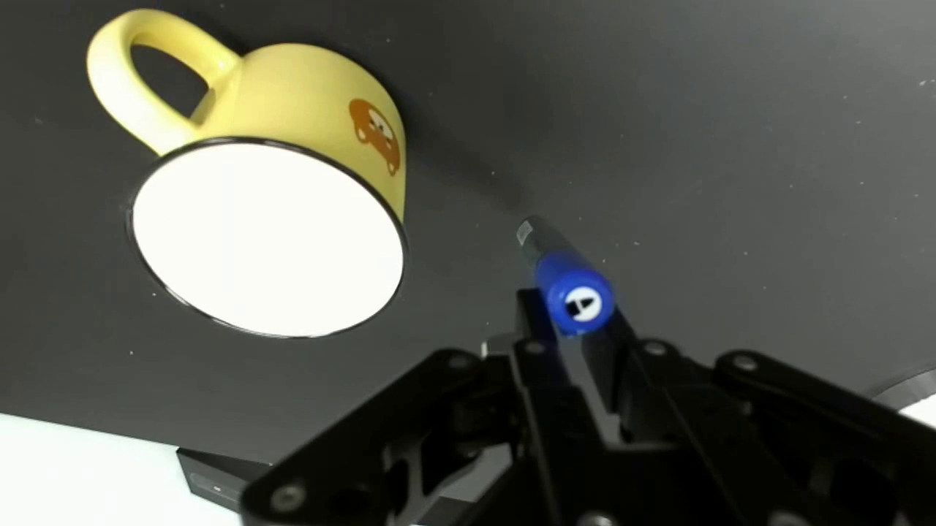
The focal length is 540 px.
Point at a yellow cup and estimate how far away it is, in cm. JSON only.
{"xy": [278, 177], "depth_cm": 16.7}
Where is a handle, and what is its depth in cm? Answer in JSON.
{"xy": [151, 28], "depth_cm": 18.5}
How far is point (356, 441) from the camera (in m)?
0.09
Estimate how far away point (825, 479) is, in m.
0.10
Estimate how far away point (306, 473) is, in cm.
8.7
